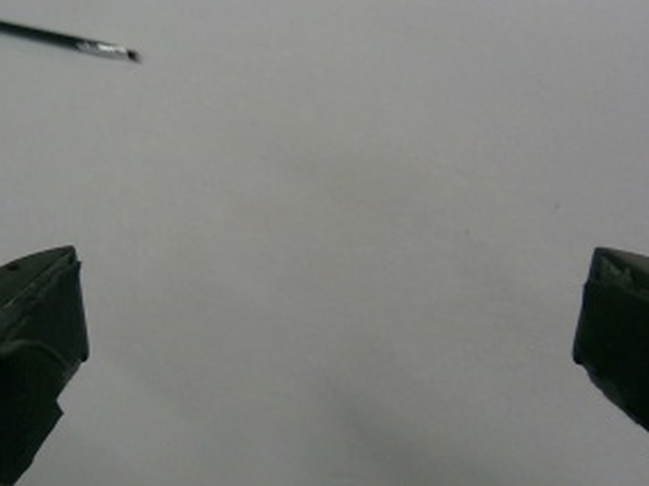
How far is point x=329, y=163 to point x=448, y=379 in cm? I'd say 9.8 cm.
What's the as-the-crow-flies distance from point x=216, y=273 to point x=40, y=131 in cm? Looks like 12.1 cm.
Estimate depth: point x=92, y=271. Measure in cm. Depth: 18.6 cm.
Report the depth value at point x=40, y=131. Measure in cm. Maybe 22.6 cm.
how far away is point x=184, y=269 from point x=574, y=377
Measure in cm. Just about 13.9 cm.
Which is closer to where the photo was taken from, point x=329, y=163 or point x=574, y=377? Point x=574, y=377 is closest.
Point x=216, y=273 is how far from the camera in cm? 18.6 cm from the camera.
